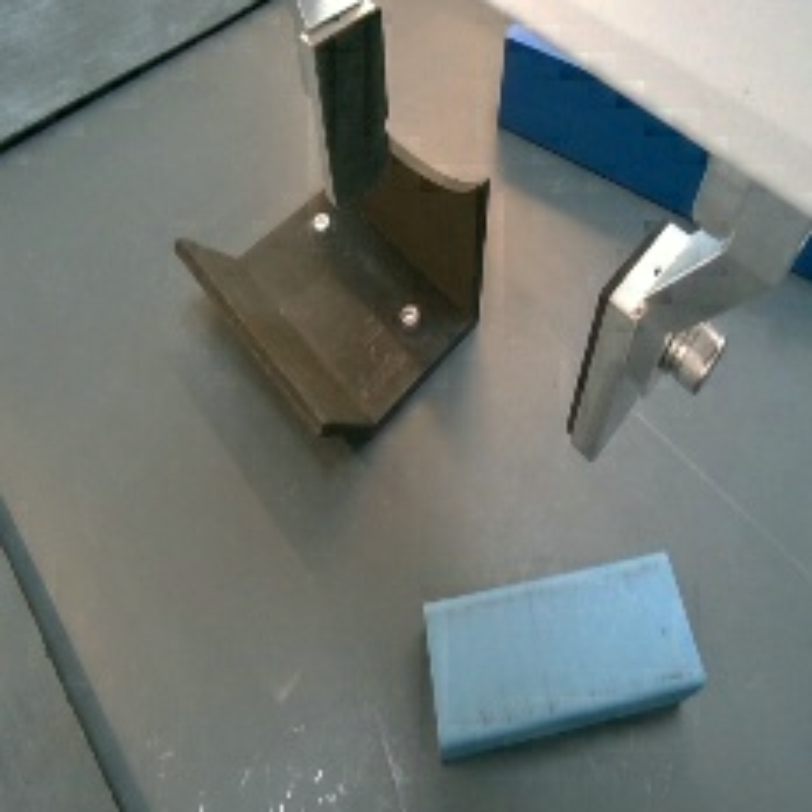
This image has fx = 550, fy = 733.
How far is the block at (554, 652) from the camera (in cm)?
20.7
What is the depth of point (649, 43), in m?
0.068
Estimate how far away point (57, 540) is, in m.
0.247
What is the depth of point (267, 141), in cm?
37.0
